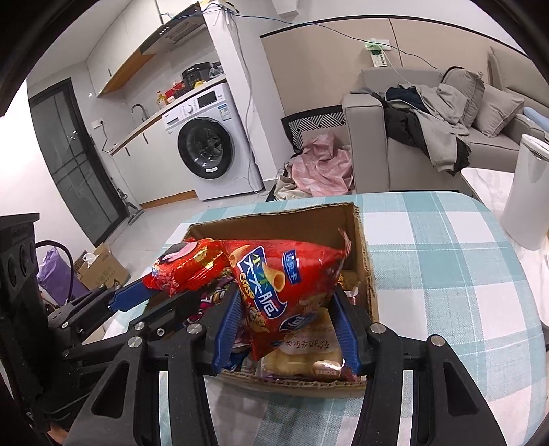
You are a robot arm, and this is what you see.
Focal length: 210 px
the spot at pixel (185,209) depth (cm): 208.4
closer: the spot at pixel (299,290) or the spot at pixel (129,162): spot at pixel (299,290)
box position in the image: (364,247)
